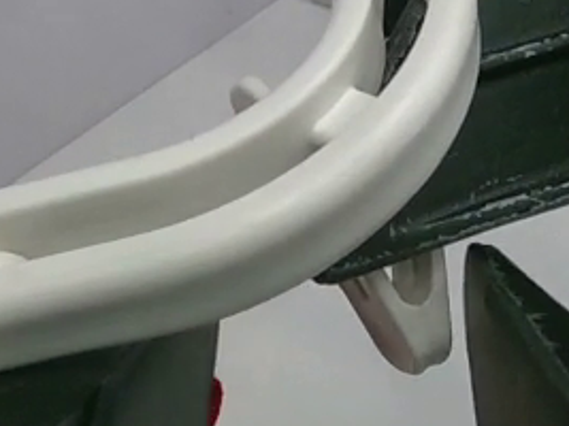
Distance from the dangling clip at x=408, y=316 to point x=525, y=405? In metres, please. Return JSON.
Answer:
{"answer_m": 0.033}
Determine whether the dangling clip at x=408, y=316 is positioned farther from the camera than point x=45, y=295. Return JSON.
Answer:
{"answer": true}
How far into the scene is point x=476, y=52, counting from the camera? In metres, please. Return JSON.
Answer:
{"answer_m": 0.101}
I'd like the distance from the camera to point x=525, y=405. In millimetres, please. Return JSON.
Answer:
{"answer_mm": 95}
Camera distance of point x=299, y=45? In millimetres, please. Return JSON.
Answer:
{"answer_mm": 842}
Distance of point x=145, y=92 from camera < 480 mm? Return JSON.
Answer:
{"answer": false}
